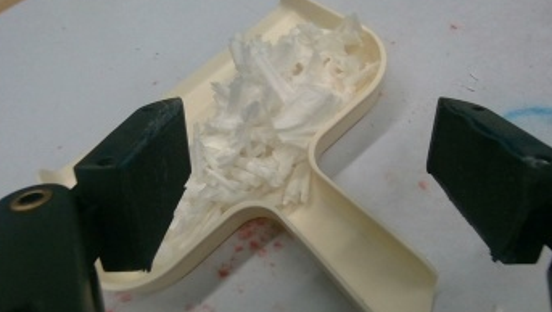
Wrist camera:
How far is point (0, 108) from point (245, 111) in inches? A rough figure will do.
My estimate is 8 inches.

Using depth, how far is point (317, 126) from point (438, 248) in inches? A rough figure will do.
Roughly 3 inches in a straight line.

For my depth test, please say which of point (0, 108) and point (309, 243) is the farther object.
The more distant is point (0, 108).

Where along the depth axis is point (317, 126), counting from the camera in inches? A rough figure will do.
Point (317, 126) sits about 6 inches away.

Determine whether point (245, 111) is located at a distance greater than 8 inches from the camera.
no

